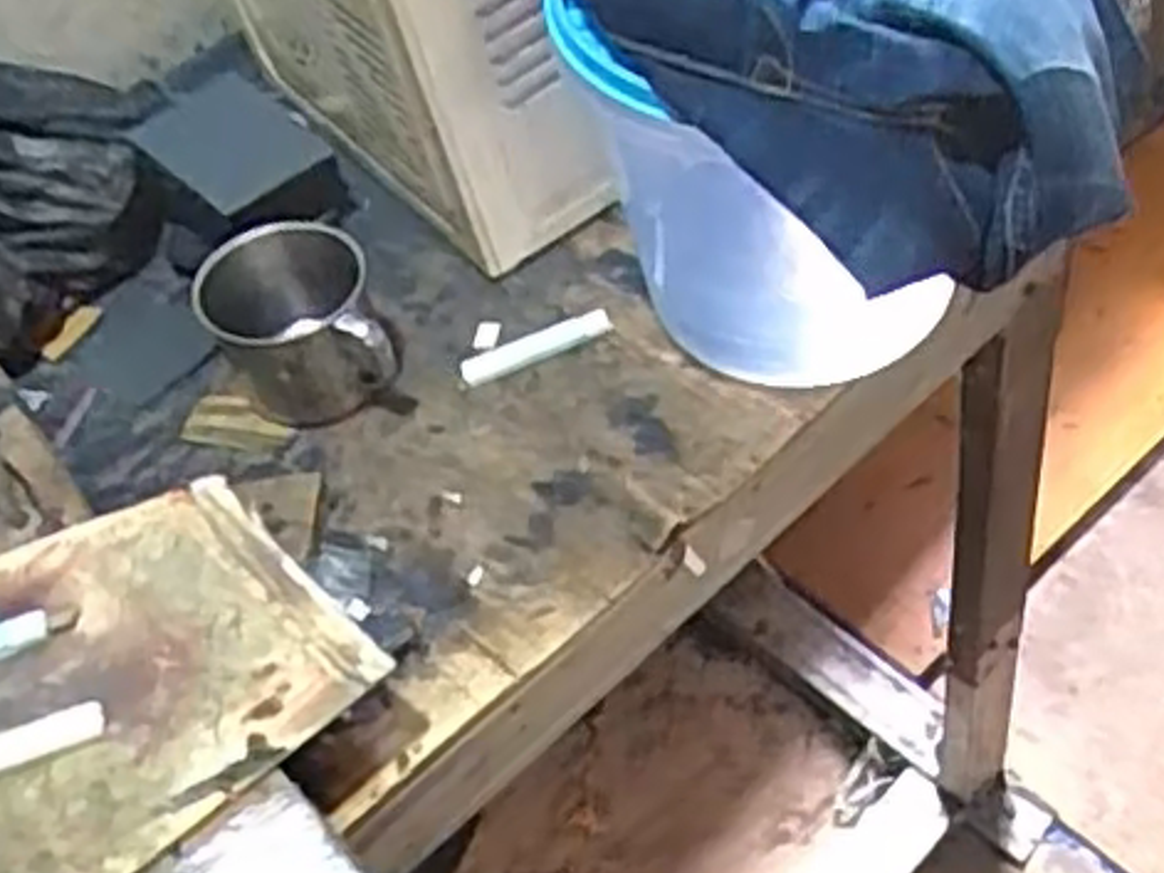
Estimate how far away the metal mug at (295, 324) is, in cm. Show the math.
Endpoints: (245, 230), (356, 413)
True span ~ 11.0 cm
Span in the image = sqrt((356 - 245)**2 + (413 - 230)**2) = 214 px
Focal length ~ 1420 px
Depth = focal length * true span / span in the image = 1420 * 11.0 / 214 = 73.0 cm
